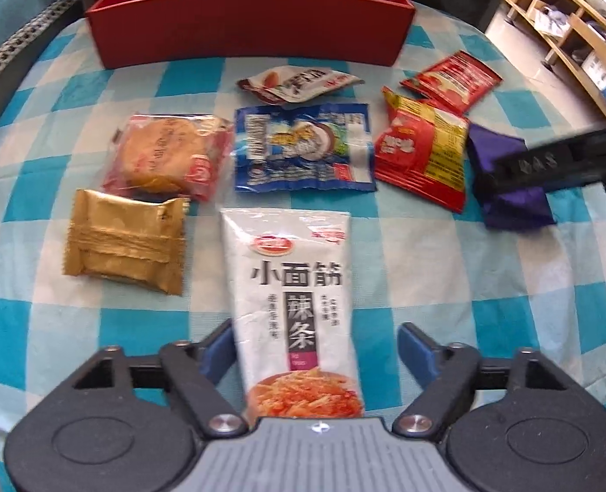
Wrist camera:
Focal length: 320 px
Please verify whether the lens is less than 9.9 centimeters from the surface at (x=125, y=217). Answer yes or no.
no
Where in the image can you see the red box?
(x=247, y=28)
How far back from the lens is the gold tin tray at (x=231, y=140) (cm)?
not in the image
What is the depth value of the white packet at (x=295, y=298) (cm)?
approx. 15 centimeters
